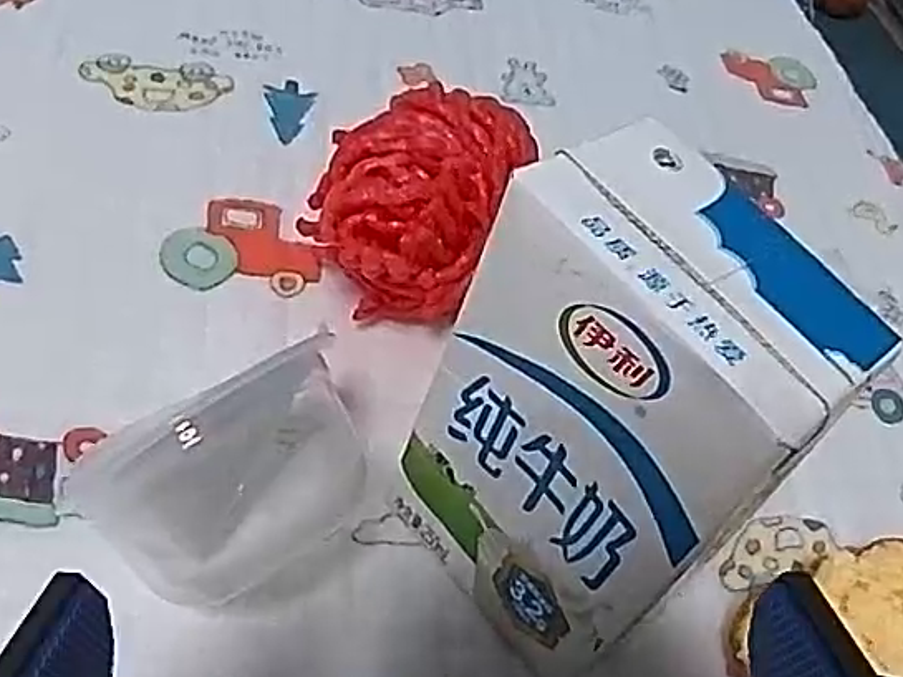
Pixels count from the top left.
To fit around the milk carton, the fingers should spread 6.2 cm.
